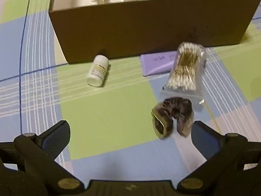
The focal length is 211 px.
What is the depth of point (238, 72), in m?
0.35
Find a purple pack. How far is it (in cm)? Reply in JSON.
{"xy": [157, 62], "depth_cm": 35.2}
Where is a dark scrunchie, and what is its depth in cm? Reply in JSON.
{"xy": [173, 115], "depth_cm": 28.2}
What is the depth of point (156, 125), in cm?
28.5
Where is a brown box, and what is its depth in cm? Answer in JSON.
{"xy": [151, 28], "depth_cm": 32.1}
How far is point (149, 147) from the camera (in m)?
0.28
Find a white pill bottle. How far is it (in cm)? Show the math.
Pixel: (98, 70)
Edge pixels: (92, 86), (104, 55)
Span in the image = √((104 − 92)² + (86 − 55)²) = 33 px
Real span ≈ 5.4 cm
Depth = focal length × real span ÷ span in the image = 211 × 5.4 ÷ 33 = 34.5 cm
